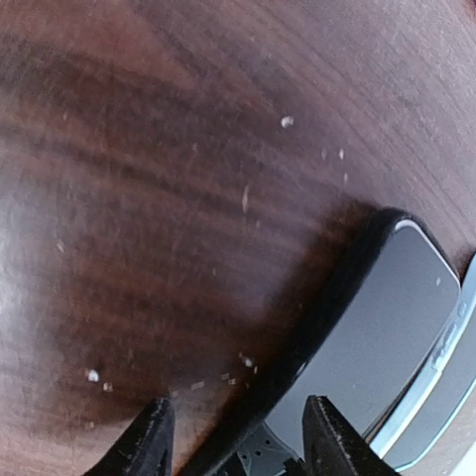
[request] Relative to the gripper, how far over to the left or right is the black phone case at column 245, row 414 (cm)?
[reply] 0.3 centimeters right
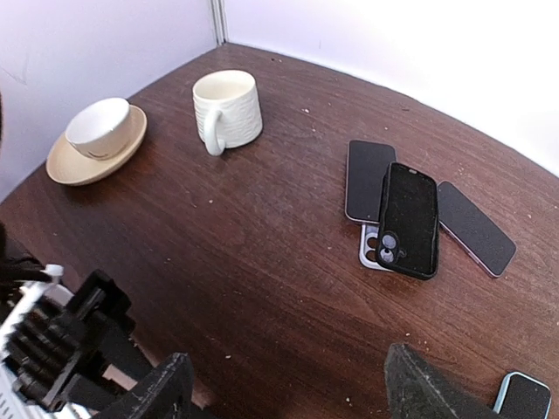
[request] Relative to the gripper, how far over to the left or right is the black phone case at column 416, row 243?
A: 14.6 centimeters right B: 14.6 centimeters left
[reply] A
